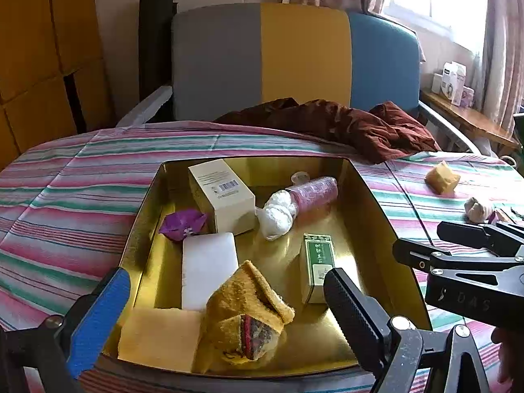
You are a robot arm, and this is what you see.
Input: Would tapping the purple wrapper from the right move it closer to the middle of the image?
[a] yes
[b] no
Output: [b] no
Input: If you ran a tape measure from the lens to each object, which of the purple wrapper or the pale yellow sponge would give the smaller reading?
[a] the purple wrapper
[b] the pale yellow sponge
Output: [b] the pale yellow sponge
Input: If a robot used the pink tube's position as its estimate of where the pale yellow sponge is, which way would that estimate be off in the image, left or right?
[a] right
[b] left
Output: [a] right
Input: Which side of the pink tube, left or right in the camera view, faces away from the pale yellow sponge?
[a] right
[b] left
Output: [a] right
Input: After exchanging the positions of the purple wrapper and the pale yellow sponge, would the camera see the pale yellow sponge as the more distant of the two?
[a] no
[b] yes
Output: [b] yes
